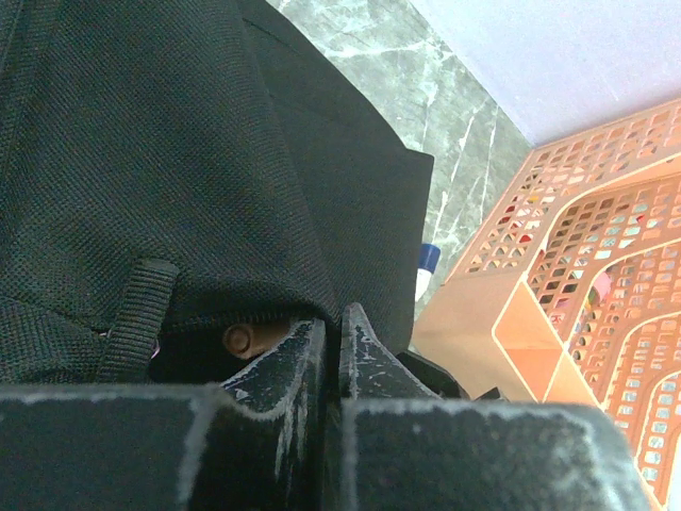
Point (602, 296) or point (44, 330), farther from camera? -> Point (602, 296).
Please tell me the depth of point (666, 442) as seen from the camera. -> 49.3 cm.
Tell me the distance between point (250, 242) and point (607, 310). -> 49.5 cm.
Please compare point (250, 242) and point (607, 310) and say which is nearer to the camera. -> Point (250, 242).
How far would I have to move to get from point (68, 253) to point (673, 268) in a straight line? -> 57.0 cm.
In this picture, how far from the camera is point (68, 253)? -> 11.7 cm.
What's the camera depth reading for point (673, 268)? -> 48.6 cm.
